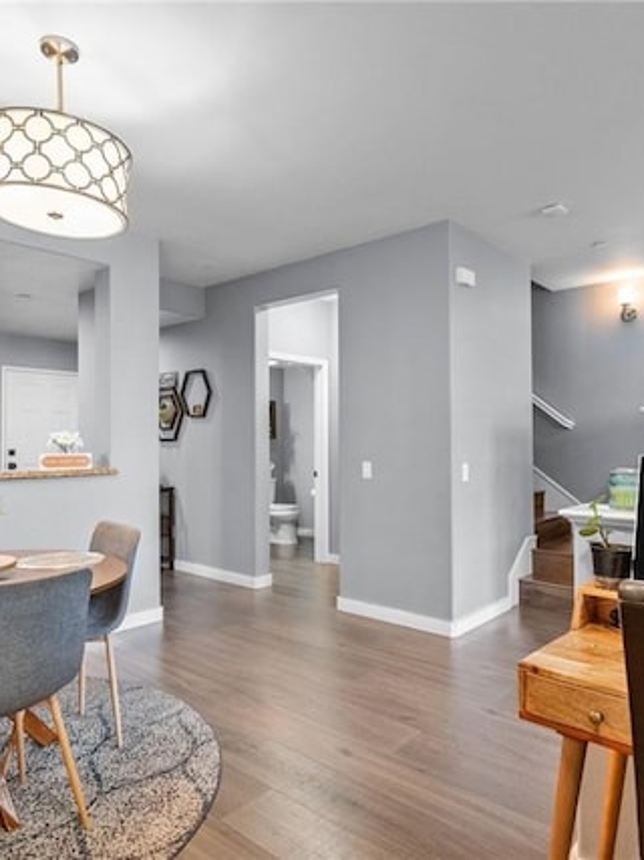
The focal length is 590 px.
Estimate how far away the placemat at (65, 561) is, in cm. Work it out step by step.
Edge pixels: (17, 560), (102, 560)
True size ≈ 34.7 cm
Size in pixels = 102 - 17 = 85 px
Depth = focal length · true size / size in pixels = 590 · 34.7 / 85 = 240.9 cm
